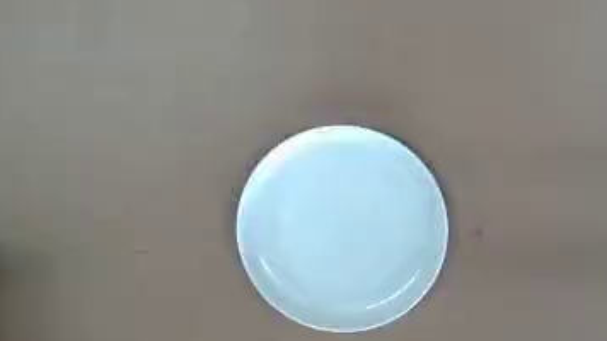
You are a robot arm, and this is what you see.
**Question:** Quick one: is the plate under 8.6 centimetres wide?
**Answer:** No.

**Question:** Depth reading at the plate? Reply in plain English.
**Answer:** Estimated at 58.7 centimetres.

